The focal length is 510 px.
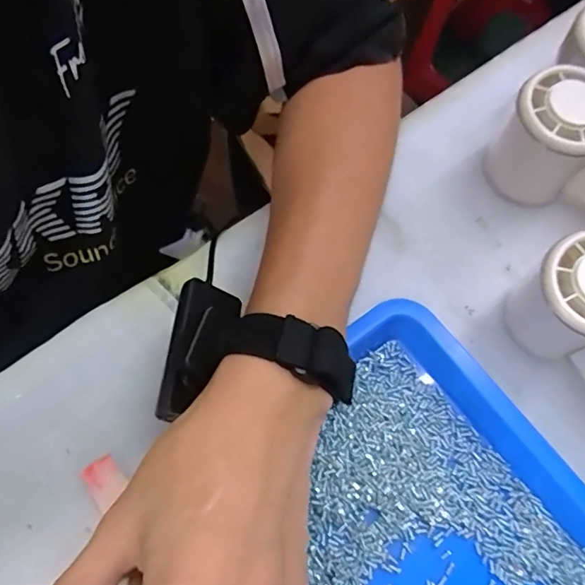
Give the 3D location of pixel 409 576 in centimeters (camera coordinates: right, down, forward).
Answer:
(6.1, 14.8, 24.6)

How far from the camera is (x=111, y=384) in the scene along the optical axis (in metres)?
0.293

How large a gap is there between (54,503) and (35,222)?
158mm

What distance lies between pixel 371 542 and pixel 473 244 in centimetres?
19.3

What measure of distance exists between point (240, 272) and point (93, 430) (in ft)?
0.438

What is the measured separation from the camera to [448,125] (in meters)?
0.371

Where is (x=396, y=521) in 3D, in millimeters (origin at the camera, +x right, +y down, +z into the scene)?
(55, 122, 255)

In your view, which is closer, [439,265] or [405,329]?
[405,329]

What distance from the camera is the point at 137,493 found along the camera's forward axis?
0.188 metres

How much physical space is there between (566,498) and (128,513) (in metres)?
0.215

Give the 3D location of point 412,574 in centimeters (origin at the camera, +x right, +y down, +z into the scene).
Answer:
(6.3, 14.7, 24.7)

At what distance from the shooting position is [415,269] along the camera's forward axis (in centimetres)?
32.4

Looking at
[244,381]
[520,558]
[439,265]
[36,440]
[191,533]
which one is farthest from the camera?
[439,265]

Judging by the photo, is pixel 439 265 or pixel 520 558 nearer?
pixel 520 558

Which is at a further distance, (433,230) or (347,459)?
(433,230)

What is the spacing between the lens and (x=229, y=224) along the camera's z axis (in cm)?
34.3

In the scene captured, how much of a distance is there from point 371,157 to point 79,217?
0.559 feet

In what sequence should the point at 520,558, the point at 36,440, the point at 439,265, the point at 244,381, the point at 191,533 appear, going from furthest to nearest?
the point at 439,265, the point at 36,440, the point at 520,558, the point at 244,381, the point at 191,533

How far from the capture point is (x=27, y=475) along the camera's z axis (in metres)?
0.269

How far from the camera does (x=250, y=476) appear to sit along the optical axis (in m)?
0.187

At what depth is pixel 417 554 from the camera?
251 mm

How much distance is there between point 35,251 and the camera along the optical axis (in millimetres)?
318

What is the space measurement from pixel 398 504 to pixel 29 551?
0.195 m
